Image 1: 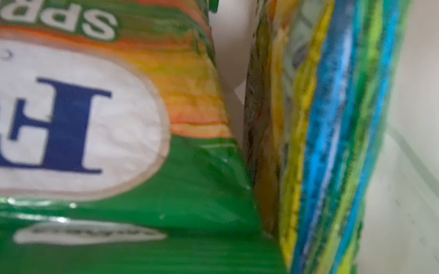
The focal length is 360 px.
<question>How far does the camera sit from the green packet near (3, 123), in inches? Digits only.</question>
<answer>3.1</answer>
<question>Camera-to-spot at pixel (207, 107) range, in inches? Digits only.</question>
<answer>3.7</answer>
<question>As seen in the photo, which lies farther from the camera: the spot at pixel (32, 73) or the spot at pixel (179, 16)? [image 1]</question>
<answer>spot at pixel (179, 16)</answer>
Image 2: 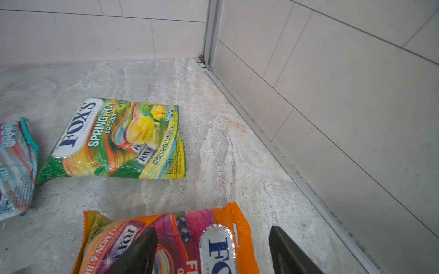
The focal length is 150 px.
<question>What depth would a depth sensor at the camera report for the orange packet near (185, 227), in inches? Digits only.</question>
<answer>6.3</answer>
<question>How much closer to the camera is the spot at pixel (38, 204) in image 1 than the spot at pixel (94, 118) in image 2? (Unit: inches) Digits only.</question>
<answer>5.2</answer>
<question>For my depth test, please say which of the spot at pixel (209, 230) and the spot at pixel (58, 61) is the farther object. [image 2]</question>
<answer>spot at pixel (58, 61)</answer>
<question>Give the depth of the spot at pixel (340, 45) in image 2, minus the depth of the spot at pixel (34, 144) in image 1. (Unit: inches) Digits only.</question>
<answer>4.8</answer>
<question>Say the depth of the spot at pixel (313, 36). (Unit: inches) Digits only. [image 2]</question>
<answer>8.9</answer>
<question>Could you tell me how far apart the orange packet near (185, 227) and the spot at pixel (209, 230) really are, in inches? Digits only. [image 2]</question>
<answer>1.0</answer>
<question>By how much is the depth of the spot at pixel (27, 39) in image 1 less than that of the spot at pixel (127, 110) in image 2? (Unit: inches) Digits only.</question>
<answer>5.5</answer>
